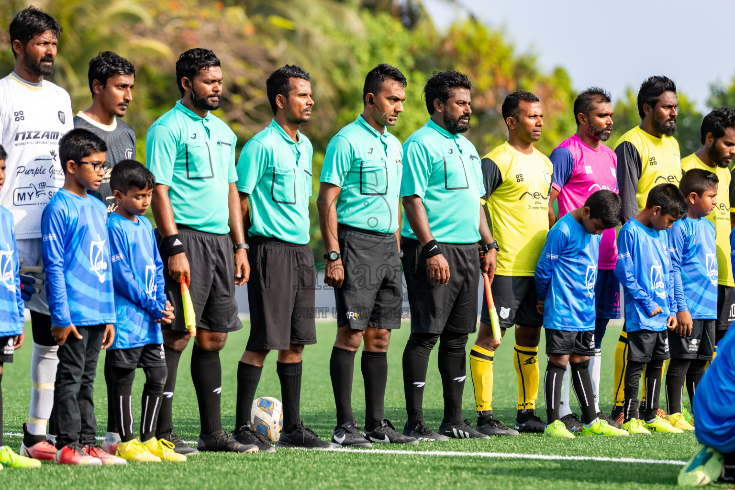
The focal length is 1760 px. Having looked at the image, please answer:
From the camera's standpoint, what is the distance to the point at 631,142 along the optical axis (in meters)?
14.5

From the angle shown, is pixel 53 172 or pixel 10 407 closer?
pixel 53 172

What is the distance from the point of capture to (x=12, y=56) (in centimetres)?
3722

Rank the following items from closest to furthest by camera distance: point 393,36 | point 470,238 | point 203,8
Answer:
point 470,238 < point 203,8 < point 393,36

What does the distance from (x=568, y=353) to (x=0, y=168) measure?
4.95 m

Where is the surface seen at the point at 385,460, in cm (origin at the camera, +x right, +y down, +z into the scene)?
(11, 129, 1051)

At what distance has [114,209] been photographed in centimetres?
1087

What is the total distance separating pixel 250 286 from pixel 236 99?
34.9 meters

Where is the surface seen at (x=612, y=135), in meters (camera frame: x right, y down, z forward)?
(9.14, -4.08, 65.56)

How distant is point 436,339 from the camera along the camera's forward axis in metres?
13.0

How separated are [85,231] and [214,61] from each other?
1941 mm

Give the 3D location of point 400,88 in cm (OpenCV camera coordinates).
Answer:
(23, -110, 1236)

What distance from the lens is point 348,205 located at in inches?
476

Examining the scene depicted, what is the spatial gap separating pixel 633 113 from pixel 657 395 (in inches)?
2626

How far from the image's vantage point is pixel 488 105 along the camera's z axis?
5453 cm

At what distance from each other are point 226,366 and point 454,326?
11.9 meters

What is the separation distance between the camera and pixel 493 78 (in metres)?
54.5

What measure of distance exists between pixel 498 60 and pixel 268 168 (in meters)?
44.0

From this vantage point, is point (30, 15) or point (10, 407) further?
point (10, 407)

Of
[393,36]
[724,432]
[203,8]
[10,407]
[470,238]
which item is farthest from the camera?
[393,36]

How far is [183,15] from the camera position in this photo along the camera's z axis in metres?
43.9

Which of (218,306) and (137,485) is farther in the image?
(218,306)

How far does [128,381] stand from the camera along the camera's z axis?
10297 millimetres
